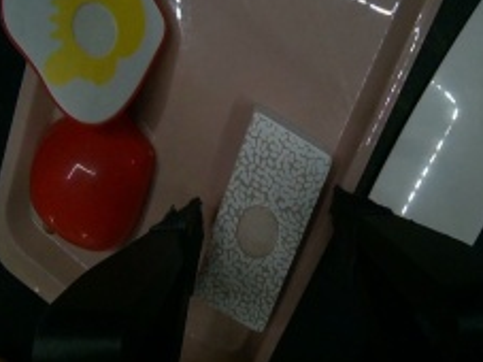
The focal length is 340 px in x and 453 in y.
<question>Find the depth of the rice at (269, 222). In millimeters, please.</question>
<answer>157 mm.</answer>
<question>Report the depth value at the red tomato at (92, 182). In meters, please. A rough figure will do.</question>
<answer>0.16 m.</answer>
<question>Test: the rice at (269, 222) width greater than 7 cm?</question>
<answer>No.</answer>
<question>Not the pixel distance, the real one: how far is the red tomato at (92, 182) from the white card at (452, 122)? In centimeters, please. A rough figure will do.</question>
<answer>18 cm.</answer>
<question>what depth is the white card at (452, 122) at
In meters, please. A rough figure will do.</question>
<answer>0.16 m.</answer>
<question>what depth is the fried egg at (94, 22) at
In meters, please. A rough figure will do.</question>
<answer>0.15 m.</answer>
